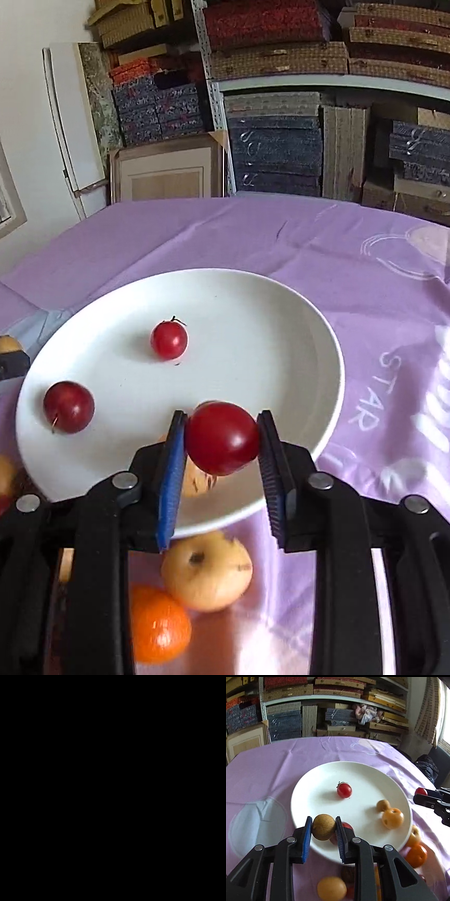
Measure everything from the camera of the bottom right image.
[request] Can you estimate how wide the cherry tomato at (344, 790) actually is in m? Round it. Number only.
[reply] 0.03
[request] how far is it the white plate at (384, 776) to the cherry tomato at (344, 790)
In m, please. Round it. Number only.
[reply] 0.13
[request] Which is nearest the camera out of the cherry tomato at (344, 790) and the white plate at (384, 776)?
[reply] cherry tomato
